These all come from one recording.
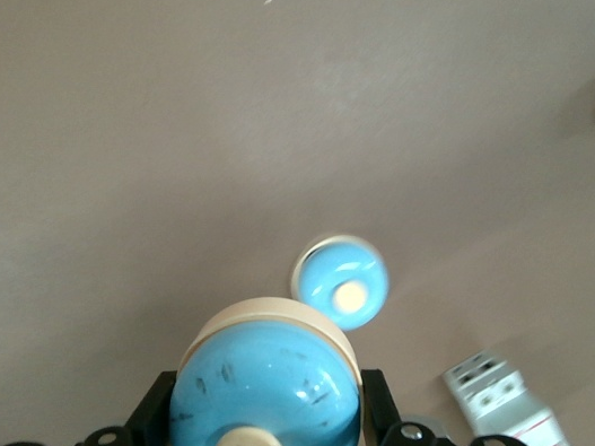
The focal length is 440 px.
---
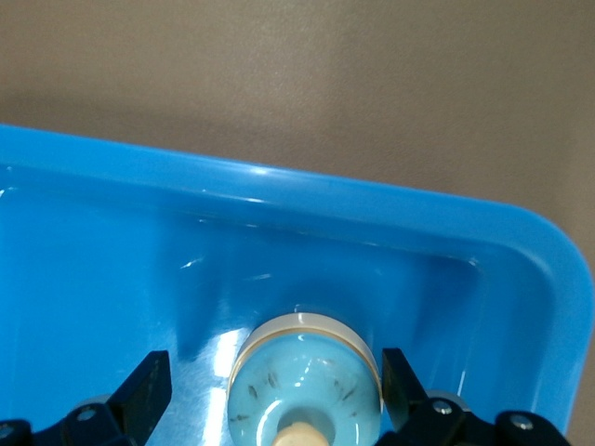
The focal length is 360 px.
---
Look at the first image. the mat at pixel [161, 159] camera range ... 28.8cm.
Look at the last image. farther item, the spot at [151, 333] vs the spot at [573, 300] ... The spot at [151, 333].
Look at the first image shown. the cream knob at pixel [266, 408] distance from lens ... 11.7cm.
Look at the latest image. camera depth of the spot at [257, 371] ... 12.2cm.
